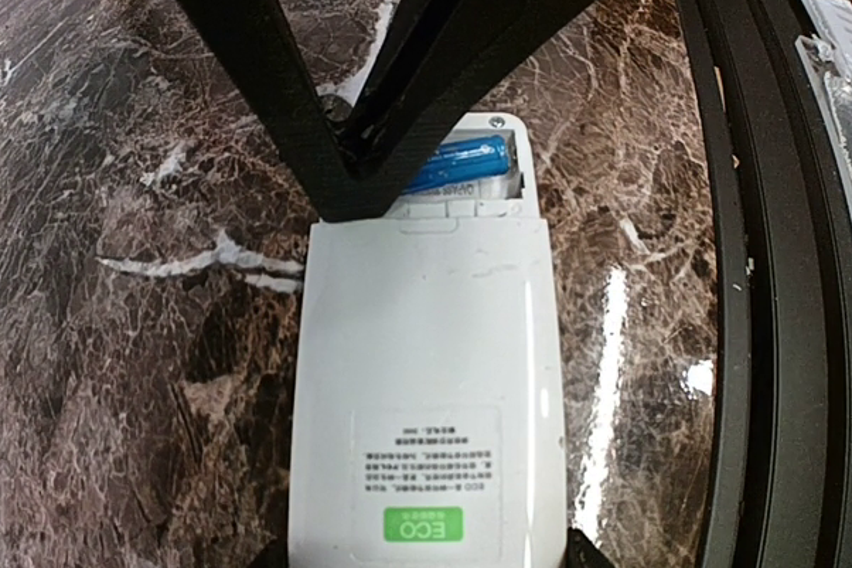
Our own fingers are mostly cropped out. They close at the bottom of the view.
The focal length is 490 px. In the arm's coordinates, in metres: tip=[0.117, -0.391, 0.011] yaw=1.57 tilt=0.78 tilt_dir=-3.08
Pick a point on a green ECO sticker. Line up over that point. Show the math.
Green ECO sticker: pixel (408, 524)
Going straight down, the gripper lands at: (425, 561)
Error right in the image: about -0.002 m
Error up in the image: about 0.009 m
Image right, in the arm's axes = (cos(yaw), sin(yaw)) = (cos(1.57), sin(1.57)) = (0.001, 1.000)
Image up, in the arm's axes = (-sin(yaw), cos(yaw)) = (-1.000, 0.001)
Move = error right * image right + error up * image up = -0.002 * (0.001, 1.000) + 0.009 * (-1.000, 0.001) = (-0.009, -0.002) m
Target = tip + move = (0.117, -0.391) + (-0.009, -0.002) = (0.108, -0.393) m
Length of the move = sqrt((-0.009)^2 + (-0.002)^2) = 0.009 m
Lined up before the move (within 0.02 m)? 0.009 < 0.02, so yes
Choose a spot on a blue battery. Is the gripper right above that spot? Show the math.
Blue battery: pixel (474, 159)
Going straight down, the gripper lands at: (425, 561)
Error right in the image: about 0.014 m
Error up in the image: about 0.090 m
Image right, in the arm's axes = (cos(yaw), sin(yaw)) = (cos(1.57), sin(1.57)) = (0.001, 1.000)
Image up, in the arm's axes = (-sin(yaw), cos(yaw)) = (-1.000, 0.001)
Move = error right * image right + error up * image up = 0.014 * (0.001, 1.000) + 0.090 * (-1.000, 0.001) = (-0.090, 0.014) m
Target = tip + move = (0.117, -0.391) + (-0.090, 0.014) = (0.027, -0.377) m
Length of the move = sqrt((-0.090)^2 + 0.014^2) = 0.091 m
Lined up (within 0.02 m)? 0.091 >= 0.02, so no
